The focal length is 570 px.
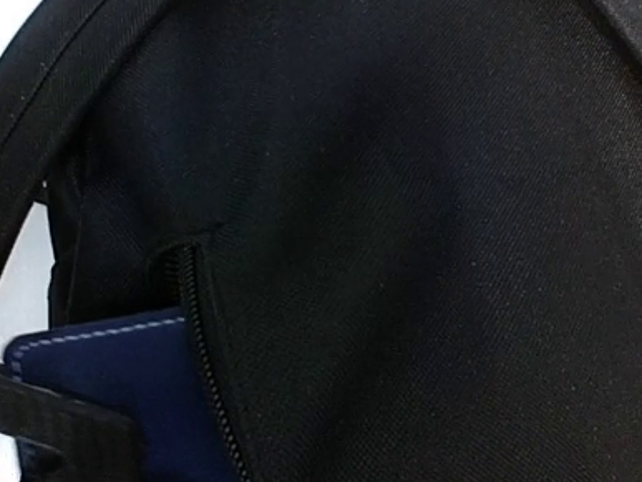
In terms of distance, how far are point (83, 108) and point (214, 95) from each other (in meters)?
0.037

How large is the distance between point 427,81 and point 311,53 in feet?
0.107

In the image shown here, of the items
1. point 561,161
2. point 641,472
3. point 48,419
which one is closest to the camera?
point 48,419

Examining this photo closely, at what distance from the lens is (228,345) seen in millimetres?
124

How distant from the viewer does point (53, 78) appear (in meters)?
0.143

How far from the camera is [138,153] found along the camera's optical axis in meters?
0.144

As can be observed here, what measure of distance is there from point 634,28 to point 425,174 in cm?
9.1

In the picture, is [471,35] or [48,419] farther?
[471,35]

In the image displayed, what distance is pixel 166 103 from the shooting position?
146 millimetres

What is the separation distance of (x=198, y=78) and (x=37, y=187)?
0.176 feet

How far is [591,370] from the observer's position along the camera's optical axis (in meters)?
0.134

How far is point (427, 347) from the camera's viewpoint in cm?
13.1

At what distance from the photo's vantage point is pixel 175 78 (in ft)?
0.486

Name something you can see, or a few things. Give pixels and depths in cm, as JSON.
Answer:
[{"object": "zipper", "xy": [208, 383], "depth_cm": 11.9}, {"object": "dark-blue wallet", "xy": [115, 400], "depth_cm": 11.6}]

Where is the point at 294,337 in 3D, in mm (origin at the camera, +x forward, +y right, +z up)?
(129, -6, -22)

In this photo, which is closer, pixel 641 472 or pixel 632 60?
pixel 641 472

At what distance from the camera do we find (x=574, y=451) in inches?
4.97

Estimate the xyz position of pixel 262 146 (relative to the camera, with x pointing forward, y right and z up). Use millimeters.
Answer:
(145, -15, 24)
